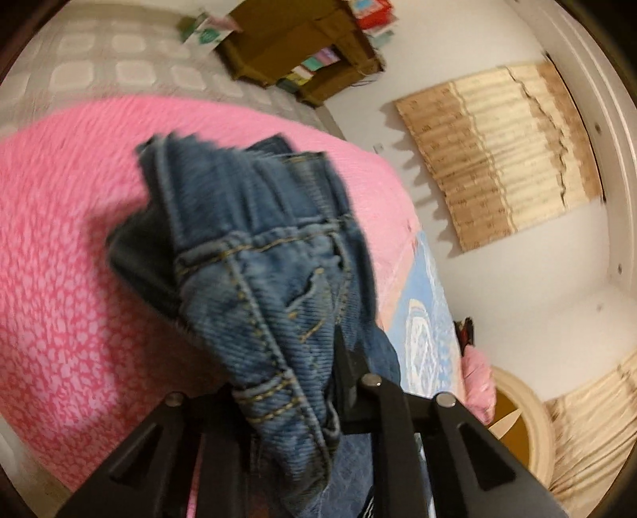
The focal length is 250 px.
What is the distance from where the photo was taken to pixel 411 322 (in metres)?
0.484

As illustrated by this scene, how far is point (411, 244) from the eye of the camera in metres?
0.675

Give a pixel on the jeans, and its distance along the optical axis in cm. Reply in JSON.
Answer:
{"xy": [255, 279], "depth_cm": 6.7}

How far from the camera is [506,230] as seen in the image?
1.678 metres

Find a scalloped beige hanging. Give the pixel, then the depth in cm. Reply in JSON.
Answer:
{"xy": [498, 152], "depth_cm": 145.1}

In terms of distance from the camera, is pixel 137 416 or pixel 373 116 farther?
pixel 373 116

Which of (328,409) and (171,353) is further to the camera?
(171,353)

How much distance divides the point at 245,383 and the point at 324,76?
7.180ft

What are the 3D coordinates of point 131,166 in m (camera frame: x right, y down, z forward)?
(-0.101, -0.059, 0.099)

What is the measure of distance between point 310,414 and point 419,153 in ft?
7.522

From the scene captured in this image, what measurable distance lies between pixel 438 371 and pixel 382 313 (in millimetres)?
557

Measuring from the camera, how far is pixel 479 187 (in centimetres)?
165.7

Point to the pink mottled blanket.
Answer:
(64,279)

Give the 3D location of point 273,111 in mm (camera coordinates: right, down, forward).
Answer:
(-246, -1028, 1311)

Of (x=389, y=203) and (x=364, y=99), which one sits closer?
(x=389, y=203)

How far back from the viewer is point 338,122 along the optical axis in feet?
6.614

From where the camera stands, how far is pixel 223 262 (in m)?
0.064

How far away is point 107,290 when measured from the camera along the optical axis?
79 mm

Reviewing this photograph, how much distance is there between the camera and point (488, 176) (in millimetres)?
1578

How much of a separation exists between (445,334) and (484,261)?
1416 millimetres
